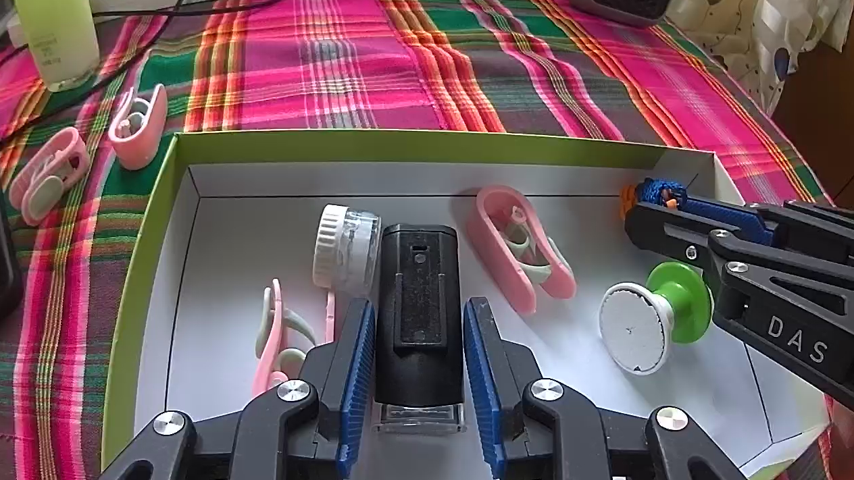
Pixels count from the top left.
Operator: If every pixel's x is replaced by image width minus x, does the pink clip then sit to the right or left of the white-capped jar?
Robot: Left.
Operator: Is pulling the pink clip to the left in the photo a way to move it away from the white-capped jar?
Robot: No.
